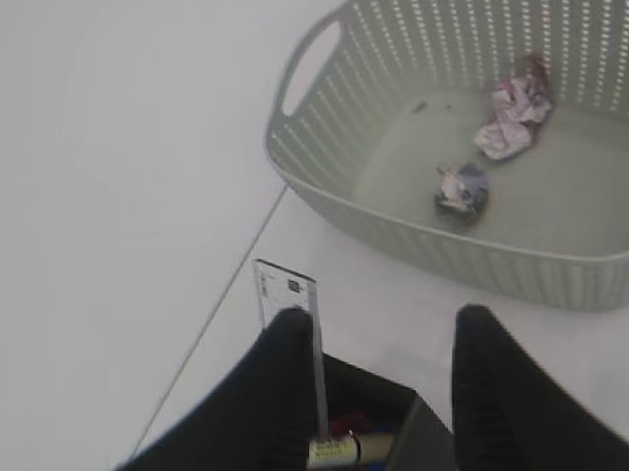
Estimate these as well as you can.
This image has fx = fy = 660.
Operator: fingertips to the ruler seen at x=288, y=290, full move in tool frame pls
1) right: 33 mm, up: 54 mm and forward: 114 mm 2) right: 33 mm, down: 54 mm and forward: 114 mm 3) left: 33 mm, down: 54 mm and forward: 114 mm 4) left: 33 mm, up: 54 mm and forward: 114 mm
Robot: 3
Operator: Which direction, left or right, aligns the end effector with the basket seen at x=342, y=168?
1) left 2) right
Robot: 1
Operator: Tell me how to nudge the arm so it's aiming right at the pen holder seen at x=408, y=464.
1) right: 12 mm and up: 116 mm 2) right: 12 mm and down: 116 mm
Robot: 2
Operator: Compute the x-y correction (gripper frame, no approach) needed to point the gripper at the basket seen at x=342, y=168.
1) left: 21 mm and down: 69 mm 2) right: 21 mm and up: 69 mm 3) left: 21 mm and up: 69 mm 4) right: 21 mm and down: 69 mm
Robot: 1
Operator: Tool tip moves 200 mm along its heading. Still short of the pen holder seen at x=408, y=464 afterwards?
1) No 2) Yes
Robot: 1
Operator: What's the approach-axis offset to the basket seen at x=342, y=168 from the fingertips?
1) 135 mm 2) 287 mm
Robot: 2
